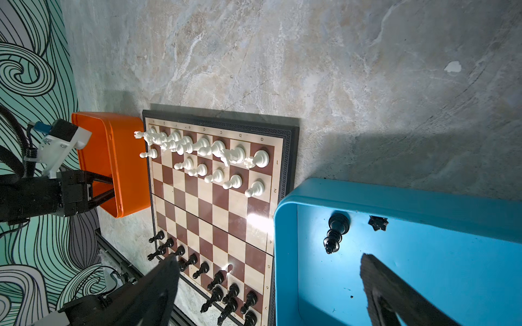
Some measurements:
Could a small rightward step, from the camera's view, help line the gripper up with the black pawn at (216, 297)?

No

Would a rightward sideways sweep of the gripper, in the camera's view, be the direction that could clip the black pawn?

No

